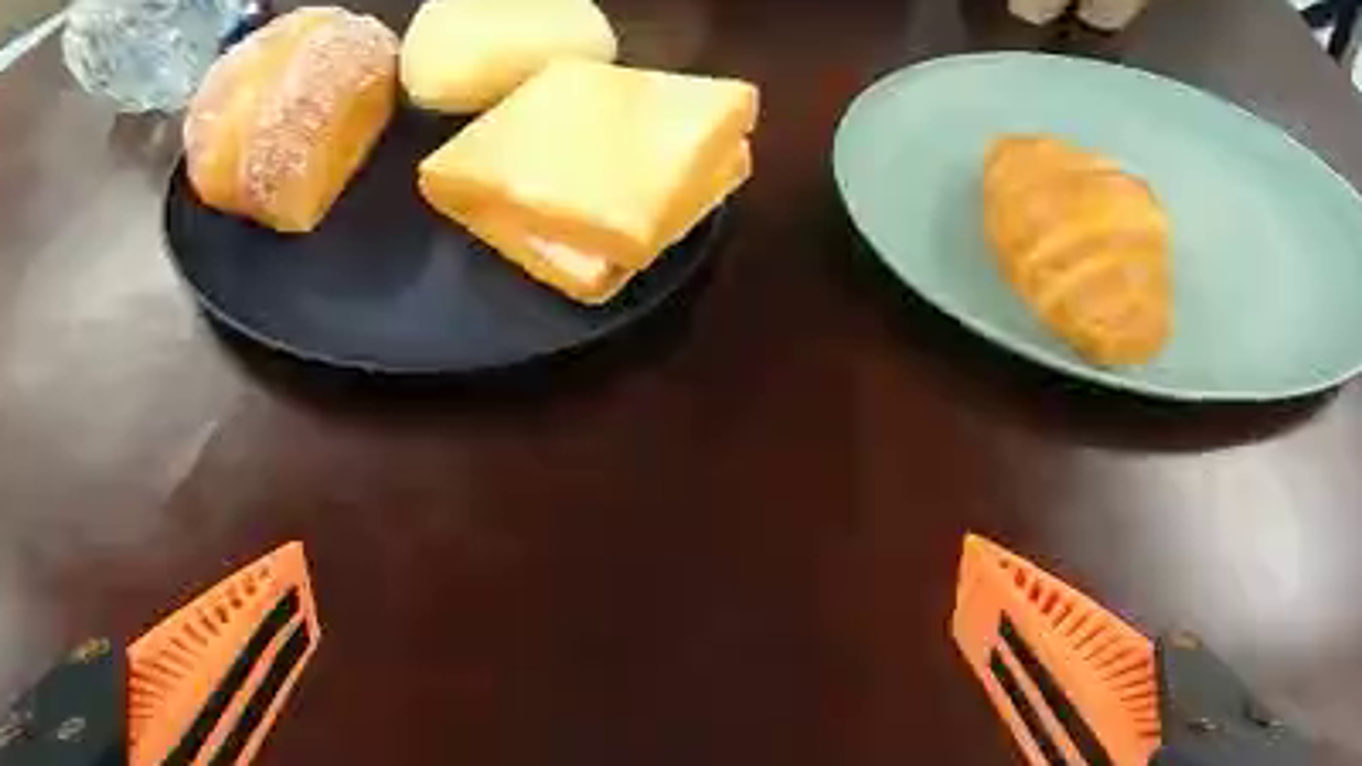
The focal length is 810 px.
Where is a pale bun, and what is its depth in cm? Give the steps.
Location: (505, 35)
Opposite edges: (399, 73), (587, 1)
Span in the image = sqrt((587 - 399)**2 + (73 - 1)**2) = 201 px
Actual span ~ 10.2 cm
Distance = focal length * actual span / span in the image = 810 * 10.2 / 201 = 41.1 cm
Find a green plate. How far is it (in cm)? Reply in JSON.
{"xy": [914, 222], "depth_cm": 37.6}
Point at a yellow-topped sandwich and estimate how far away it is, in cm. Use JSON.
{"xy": [587, 168], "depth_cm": 33.5}
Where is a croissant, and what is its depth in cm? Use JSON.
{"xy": [1087, 250], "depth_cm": 32.9}
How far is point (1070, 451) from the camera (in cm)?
30.4
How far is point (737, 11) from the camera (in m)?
0.526
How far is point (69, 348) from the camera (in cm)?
31.8
